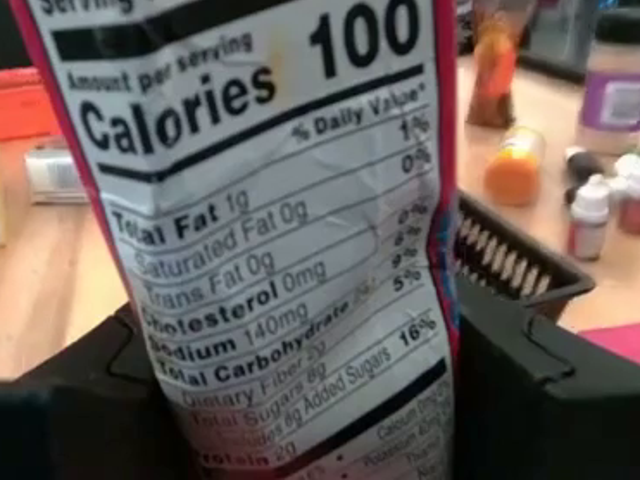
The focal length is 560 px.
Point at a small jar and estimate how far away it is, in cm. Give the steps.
Position in the image: (625, 57)
Opposite edges: (605, 152), (633, 11)
Span in pixels = √((633 - 605)² + (152 - 11)²) = 144 px
Real span ≈ 10.9 cm
Depth = focal length × real span / span in pixels = 560 × 10.9 / 144 = 42.4 cm
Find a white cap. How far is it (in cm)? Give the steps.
Position in the image: (590, 209)
Opposite edges: (586, 222), (601, 176)
Span in pixels = √((601 - 586)² + (222 - 176)²) = 48 px
Real span ≈ 2.7 cm
Depth = focal length × real span / span in pixels = 560 × 2.7 / 48 = 31.5 cm
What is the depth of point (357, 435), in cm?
7.0
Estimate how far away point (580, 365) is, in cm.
6.1
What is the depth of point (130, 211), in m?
0.057
